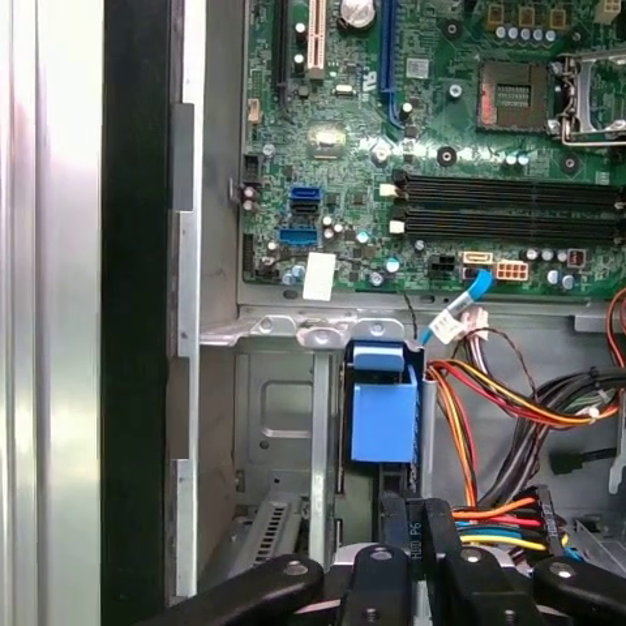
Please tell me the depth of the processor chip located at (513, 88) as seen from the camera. 31.3 centimeters
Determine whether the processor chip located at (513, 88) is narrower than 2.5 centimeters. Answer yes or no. no
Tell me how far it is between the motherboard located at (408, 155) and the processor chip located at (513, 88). 7.7 centimeters
